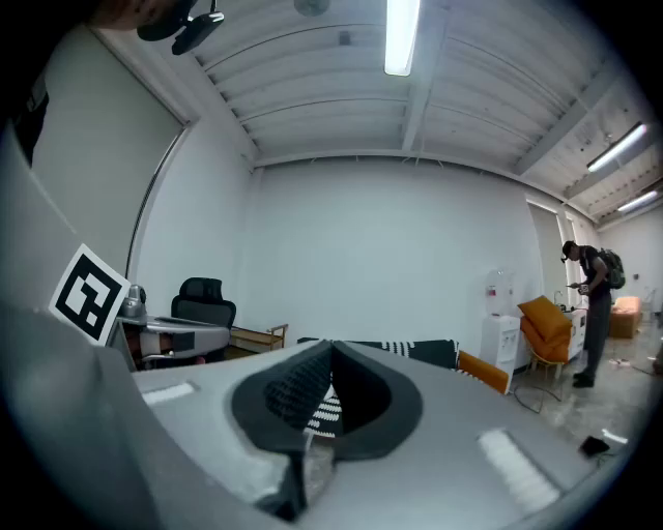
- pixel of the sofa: <414, 350>
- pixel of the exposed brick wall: no exposed brick wall in this image
